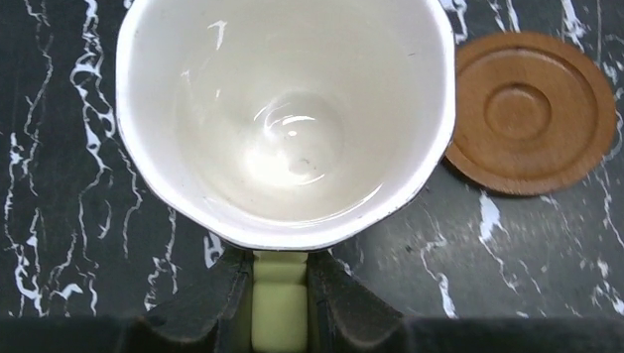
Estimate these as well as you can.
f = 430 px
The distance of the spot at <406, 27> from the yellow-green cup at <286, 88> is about 3.9 centimeters.
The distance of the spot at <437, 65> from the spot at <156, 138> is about 6.9 centimeters.
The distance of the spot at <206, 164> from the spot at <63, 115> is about 27.4 centimeters.
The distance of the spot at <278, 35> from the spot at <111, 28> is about 28.4 centimeters.
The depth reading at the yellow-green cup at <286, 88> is 12.8 centimeters.
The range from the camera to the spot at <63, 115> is 32.6 centimeters.
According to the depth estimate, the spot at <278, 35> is 11.8 centimeters from the camera.
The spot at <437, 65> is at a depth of 10.2 centimeters.
